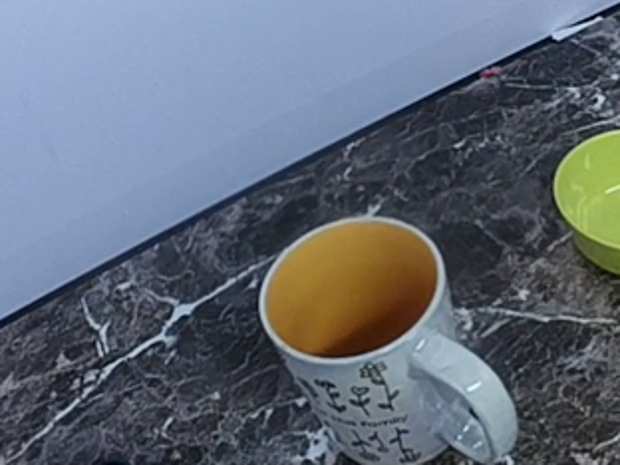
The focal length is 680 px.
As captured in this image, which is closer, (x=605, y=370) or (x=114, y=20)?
(x=605, y=370)

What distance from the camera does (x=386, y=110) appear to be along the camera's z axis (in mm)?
619

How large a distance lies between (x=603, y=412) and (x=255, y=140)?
14.30 inches

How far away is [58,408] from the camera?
0.467 m

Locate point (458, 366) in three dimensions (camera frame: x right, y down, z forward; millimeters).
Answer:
(62, 57, 280)

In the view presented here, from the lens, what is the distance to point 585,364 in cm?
37.3

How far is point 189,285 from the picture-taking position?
51.7 cm

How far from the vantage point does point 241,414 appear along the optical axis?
422 mm

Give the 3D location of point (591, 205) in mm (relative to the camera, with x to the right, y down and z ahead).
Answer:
(188, -17, 432)

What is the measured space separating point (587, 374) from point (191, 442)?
9.67 inches

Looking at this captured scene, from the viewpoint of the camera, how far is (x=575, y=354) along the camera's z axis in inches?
14.97

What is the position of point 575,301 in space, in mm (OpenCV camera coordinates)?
(166, 45, 407)

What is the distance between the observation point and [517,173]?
501 mm

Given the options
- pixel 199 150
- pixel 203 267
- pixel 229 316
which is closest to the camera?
pixel 229 316

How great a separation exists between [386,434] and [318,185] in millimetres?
269

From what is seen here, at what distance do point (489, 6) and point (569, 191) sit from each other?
0.842 ft

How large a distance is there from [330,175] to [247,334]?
0.529 ft

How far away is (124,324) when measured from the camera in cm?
50.7

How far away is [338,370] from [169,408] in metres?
0.195

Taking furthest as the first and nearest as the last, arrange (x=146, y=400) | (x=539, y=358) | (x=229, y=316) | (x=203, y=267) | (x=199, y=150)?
1. (x=199, y=150)
2. (x=203, y=267)
3. (x=229, y=316)
4. (x=146, y=400)
5. (x=539, y=358)

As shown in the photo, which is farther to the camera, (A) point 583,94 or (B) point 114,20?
(A) point 583,94

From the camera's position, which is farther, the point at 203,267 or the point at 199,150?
the point at 199,150

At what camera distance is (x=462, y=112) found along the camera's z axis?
57.1cm
